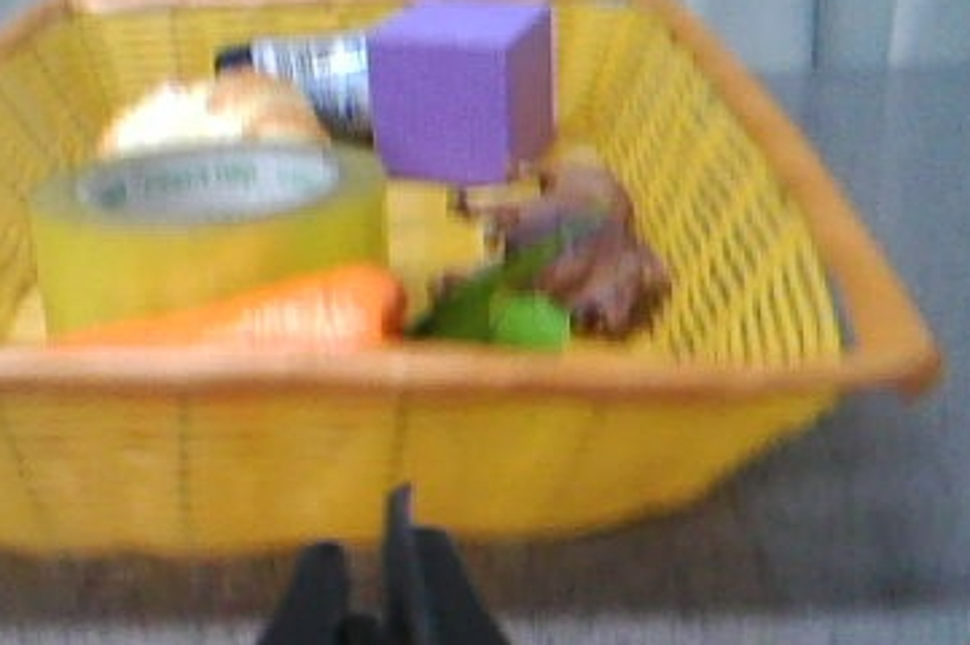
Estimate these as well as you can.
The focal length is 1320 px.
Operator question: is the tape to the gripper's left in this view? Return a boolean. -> True
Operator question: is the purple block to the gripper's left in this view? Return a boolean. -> False
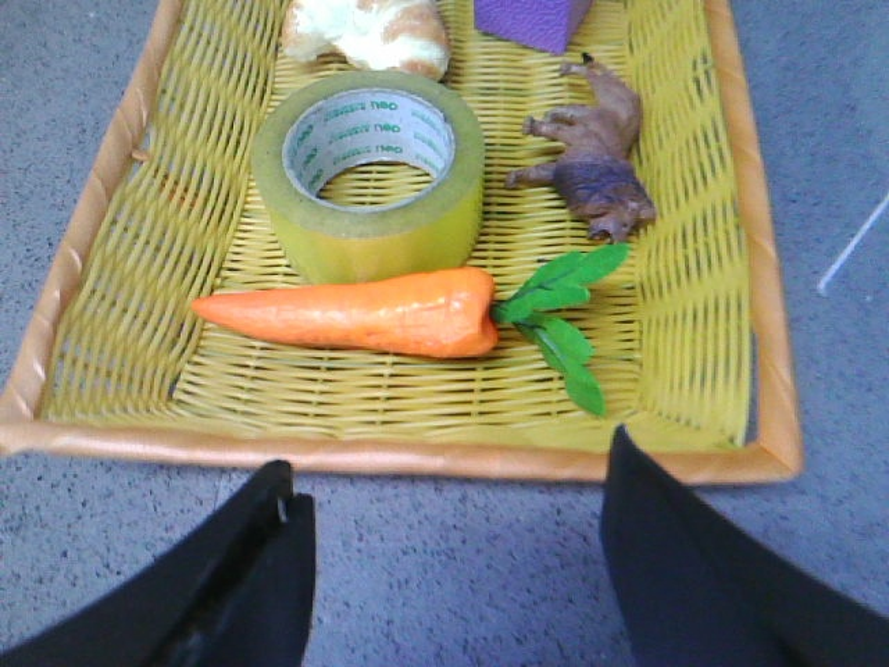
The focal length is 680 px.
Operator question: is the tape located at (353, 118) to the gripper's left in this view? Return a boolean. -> True
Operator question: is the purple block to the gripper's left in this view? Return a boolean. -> False
